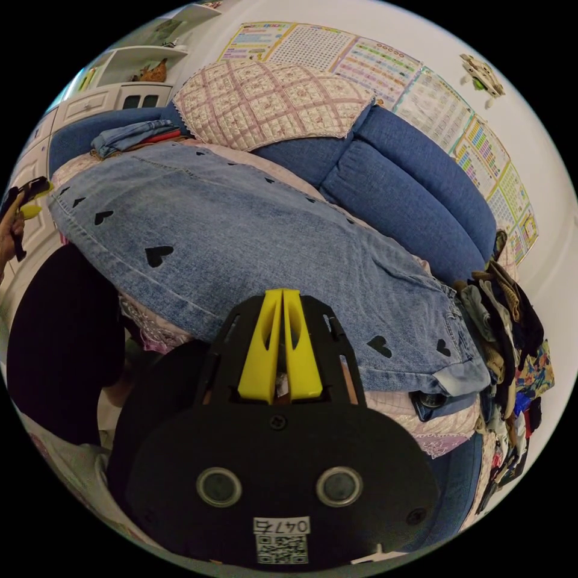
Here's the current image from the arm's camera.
> Using depth, how far is point (443,300) from point (171,289) (mm)?
I get 1029 mm.
> What distance separates point (171,289) from the camera (mm)?
I'd estimate 314 mm.
> What is the true 3D distance from point (348,179) to point (266,147) (mm)?
Looks like 686 mm.
> Does point (266,147) lie farther from the camera than point (334,281)?
yes
> For the log: distance between point (265,148) and point (334,281) (mm)?
It's about 1272 mm.
> depth from camera for point (348,179)
Use mm.
The camera is 1066 mm from point (348,179).
